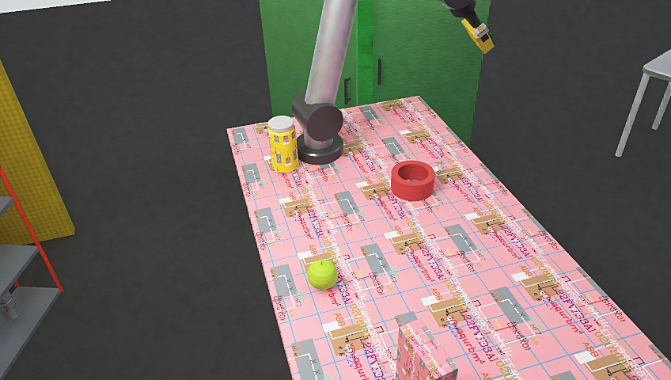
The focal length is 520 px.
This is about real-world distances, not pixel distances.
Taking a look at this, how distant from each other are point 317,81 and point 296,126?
0.293m

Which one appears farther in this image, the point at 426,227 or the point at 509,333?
the point at 426,227

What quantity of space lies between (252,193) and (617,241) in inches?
60.85

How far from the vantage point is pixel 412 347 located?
0.753 metres

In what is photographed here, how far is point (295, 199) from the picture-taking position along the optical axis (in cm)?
130.2

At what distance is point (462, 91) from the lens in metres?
2.182

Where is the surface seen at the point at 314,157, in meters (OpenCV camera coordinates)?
(-0.056, -0.088, 1.399)

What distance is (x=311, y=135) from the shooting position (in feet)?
4.455

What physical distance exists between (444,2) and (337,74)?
0.990 feet

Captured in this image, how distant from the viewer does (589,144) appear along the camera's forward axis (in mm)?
2646

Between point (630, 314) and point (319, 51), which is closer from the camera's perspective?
point (319, 51)

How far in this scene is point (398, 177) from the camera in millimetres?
1279

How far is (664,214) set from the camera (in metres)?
2.202

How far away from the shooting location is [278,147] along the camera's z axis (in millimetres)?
1337

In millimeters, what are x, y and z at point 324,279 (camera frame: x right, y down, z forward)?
(-23, 176, 1028)

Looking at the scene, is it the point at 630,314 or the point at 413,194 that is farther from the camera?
the point at 630,314

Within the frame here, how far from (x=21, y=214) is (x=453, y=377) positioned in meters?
1.573
